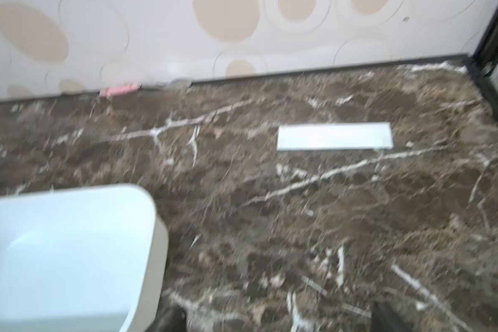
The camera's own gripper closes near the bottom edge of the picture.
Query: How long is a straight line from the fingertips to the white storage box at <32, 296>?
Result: About 36.6 centimetres.
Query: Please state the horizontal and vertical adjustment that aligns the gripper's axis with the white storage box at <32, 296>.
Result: Left by 27.6 centimetres, then down by 18.4 centimetres.
